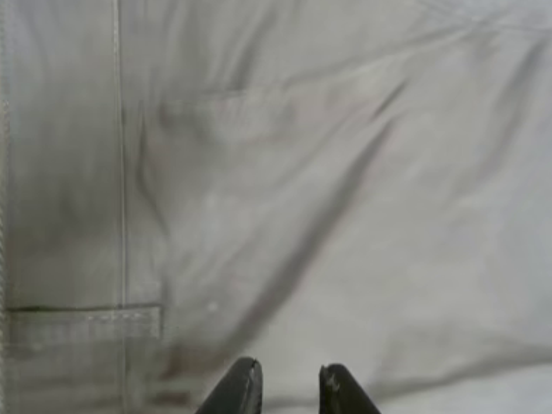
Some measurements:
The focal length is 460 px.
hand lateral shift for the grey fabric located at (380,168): Right 1.5 inches.
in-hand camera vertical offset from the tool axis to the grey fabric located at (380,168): Up 0.2 inches.
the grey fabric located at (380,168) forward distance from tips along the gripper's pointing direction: 4.6 inches.
